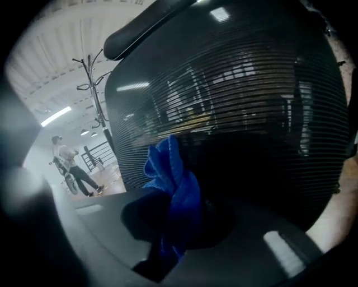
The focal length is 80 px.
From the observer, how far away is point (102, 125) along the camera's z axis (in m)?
0.513
